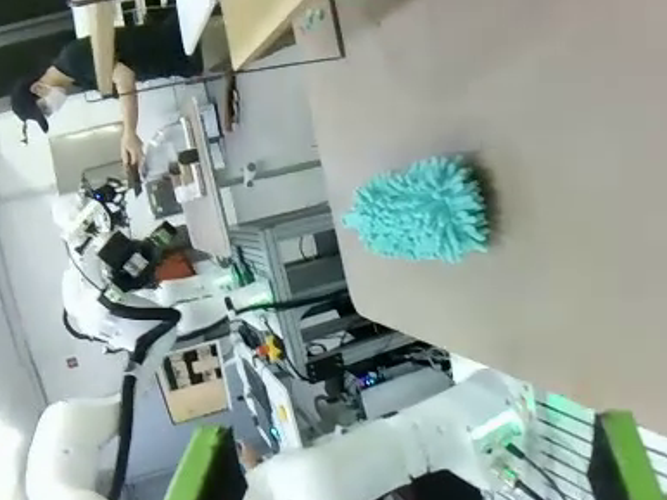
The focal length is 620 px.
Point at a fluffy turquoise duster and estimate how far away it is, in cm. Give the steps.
Pixel: (422, 211)
Edge pixels: (399, 171), (431, 258)
Size in the image = sqrt((431 - 399)^2 + (258 - 171)^2) = 93 px
True size: about 10.4 cm
Distance from the camera = focal length * true size / size in the image = 620 * 10.4 / 93 = 69.3 cm
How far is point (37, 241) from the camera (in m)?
5.685
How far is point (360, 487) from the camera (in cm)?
83.8
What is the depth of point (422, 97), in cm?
69.6
